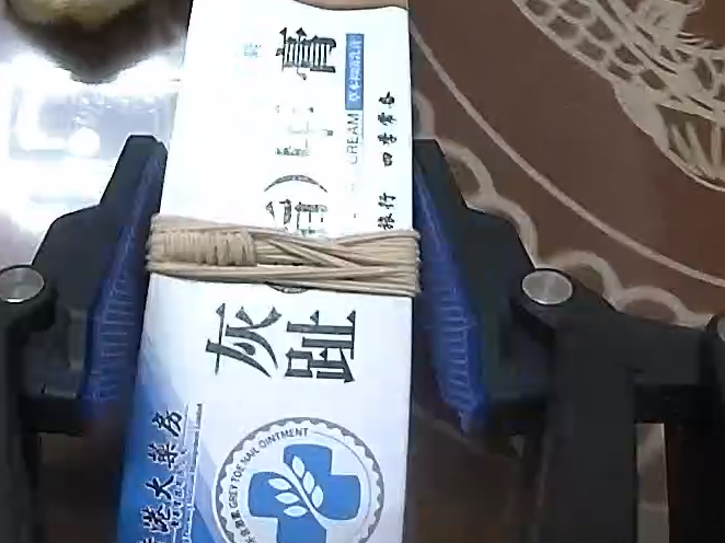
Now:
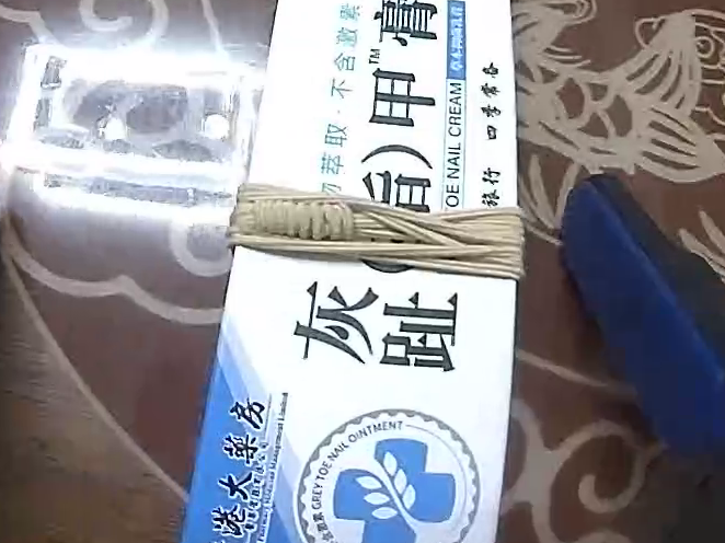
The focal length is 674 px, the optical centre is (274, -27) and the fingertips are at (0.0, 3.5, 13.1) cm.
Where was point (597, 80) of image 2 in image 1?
[717, 57]
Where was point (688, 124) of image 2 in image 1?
out of view
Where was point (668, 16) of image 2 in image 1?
out of view
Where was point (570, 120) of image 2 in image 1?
[707, 92]
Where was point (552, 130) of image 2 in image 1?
[696, 102]
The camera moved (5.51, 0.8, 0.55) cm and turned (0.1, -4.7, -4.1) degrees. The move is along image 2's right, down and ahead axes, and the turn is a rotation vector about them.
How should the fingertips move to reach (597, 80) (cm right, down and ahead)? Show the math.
Match in image 1: (717, 57)
Lens distortion: too large to triangulate
Depth ≈ 13.1 cm
Right of the camera ≈ 6.9 cm
Down from the camera ≈ 2.3 cm
Offset = (right, down, depth) - fingertips = (6.9, 2.3, 13.1) - (0.0, 3.5, 13.1) = (6.9, -1.2, 0.0) cm
Between the fingers? no
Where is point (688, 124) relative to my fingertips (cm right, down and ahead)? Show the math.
Match in image 1: out of view, so can't triangulate
Depth ≈ 12.3 cm
Right of the camera ≈ 9.0 cm
Down from the camera ≈ 3.3 cm
Offset = (right, down, depth) - fingertips = (9.0, 3.3, 12.3) - (0.0, 3.5, 13.1) = (9.0, -0.2, -0.8) cm
Between the fingers? no
